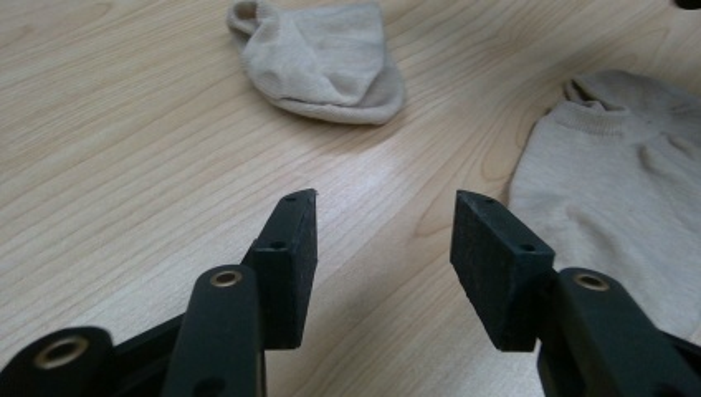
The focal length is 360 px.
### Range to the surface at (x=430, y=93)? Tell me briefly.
The surface at (x=430, y=93) has a depth from the camera of 194mm.

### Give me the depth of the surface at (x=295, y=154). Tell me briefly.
The camera is separated from the surface at (x=295, y=154) by 166mm.

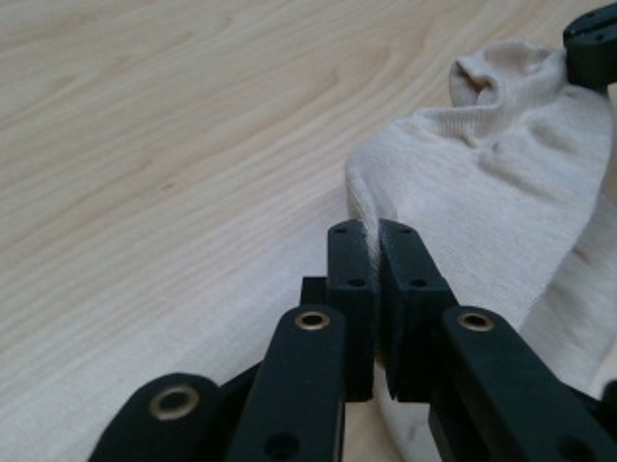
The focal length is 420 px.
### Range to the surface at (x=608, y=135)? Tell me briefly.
The surface at (x=608, y=135) has a depth from the camera of 159mm.

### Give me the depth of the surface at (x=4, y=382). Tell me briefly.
The camera is separated from the surface at (x=4, y=382) by 157mm.

